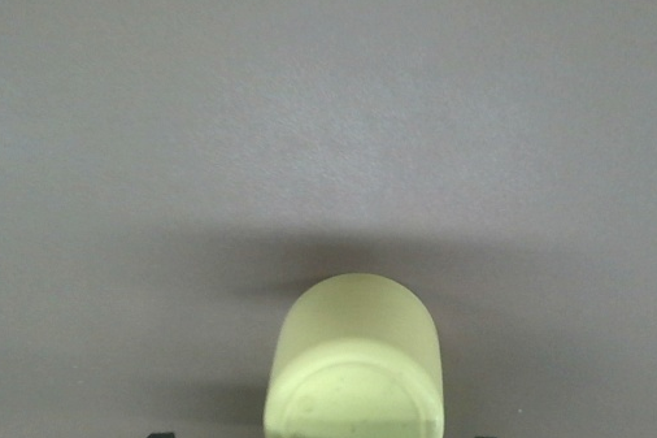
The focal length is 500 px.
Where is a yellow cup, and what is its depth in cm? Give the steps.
Position in the image: (355, 393)
Endpoints: (269, 390), (442, 390)
Size in pixels = 442 - 269 = 173 px
Actual size: about 5.4 cm
Depth = focal length * actual size / size in pixels = 500 * 5.4 / 173 = 15.6 cm
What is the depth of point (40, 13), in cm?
21.7
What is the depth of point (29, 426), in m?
0.240
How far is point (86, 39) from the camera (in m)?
0.218
